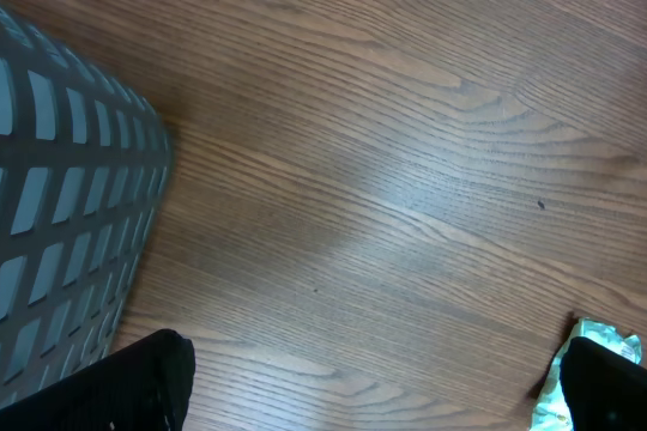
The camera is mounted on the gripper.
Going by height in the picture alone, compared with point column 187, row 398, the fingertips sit higher.
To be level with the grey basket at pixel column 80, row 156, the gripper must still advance 8.7 cm.
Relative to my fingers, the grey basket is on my left.
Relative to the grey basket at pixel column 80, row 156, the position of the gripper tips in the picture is lower.
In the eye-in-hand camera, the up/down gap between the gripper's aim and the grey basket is 2.4 cm up.
